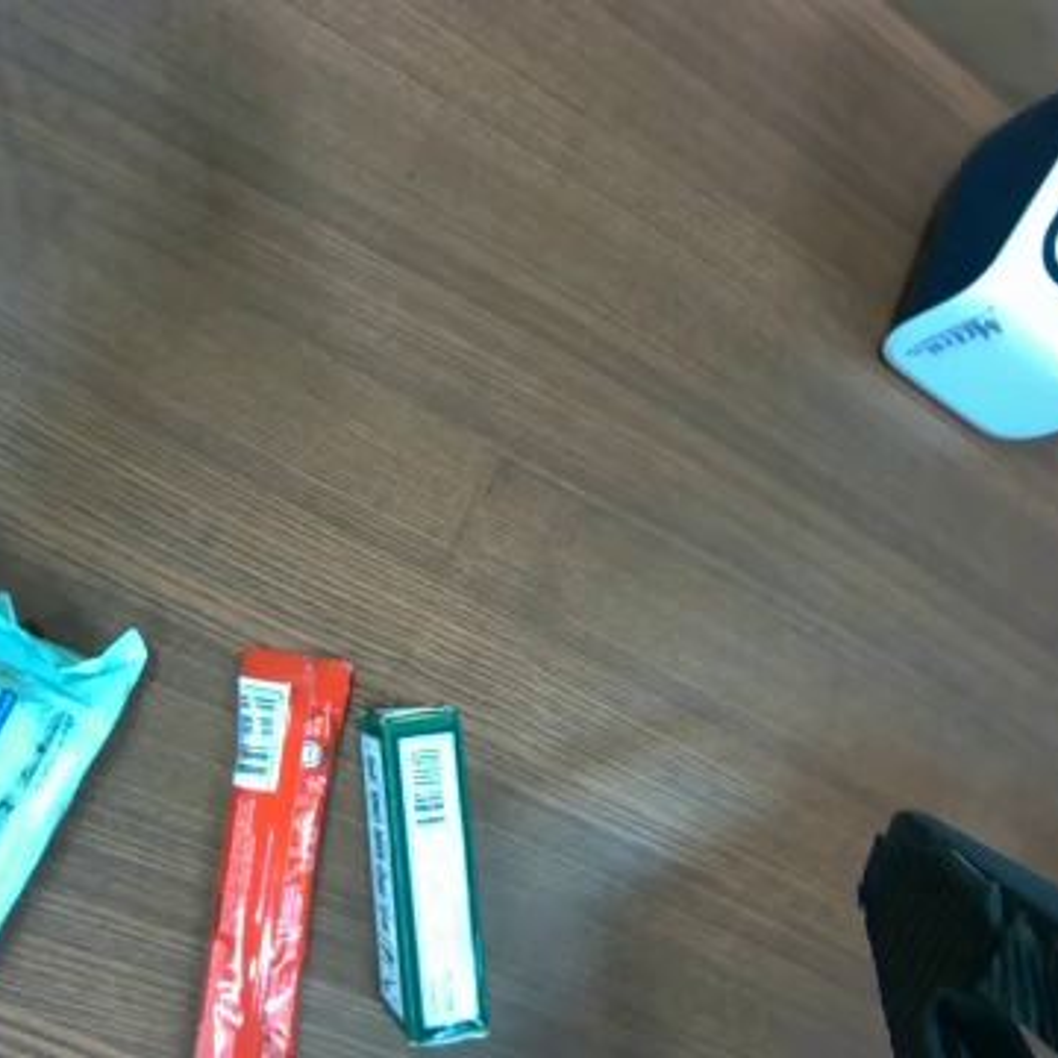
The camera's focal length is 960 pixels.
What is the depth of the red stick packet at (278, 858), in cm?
28.6
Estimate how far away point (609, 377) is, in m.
0.36
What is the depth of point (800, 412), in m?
0.39
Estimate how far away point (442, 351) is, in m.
0.33
